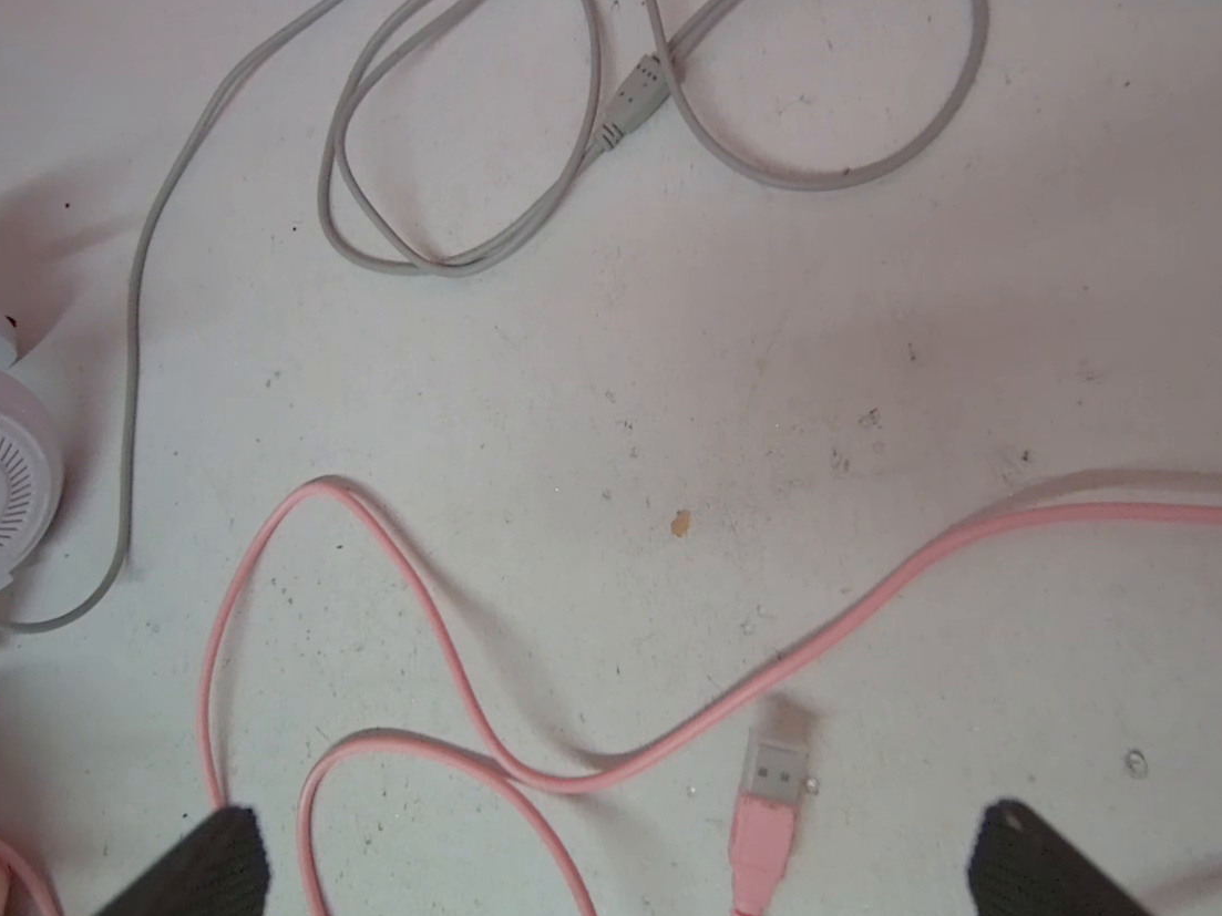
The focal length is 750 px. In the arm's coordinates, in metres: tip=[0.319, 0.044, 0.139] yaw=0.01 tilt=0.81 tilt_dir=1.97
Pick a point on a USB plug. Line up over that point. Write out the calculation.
USB plug: pixel (772, 795)
Spot straight below the gripper: (772, 733)
Error right in the picture: about -0.001 m
Error up in the picture: about -0.014 m
Picture right, in the arm's axes = (cos(yaw), sin(yaw)) = (cos(0.01), sin(0.01)) = (1.000, 0.010)
Picture up, in the arm's axes = (-sin(yaw), cos(yaw)) = (-0.010, 1.000)
Move = error right * picture right + error up * picture up = -0.001 * (1.000, 0.010) + (-0.014) * (-0.010, 1.000) = (-0.001, -0.014) m
New position = tip + move = (0.319, 0.044) + (-0.001, -0.014) = (0.318, 0.030) m
Distance to move = sqrt((-0.001)^2 + (-0.014)^2) = 0.014 m
Lined up before the move (within 0.02 m)? 0.014 < 0.02, so yes
